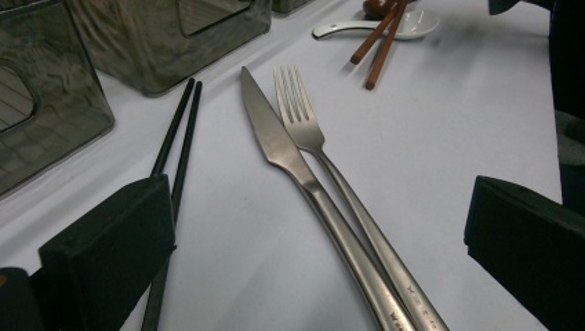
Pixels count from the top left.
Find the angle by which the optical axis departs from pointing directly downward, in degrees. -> 41
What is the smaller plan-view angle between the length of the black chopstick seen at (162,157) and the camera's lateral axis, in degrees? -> 89
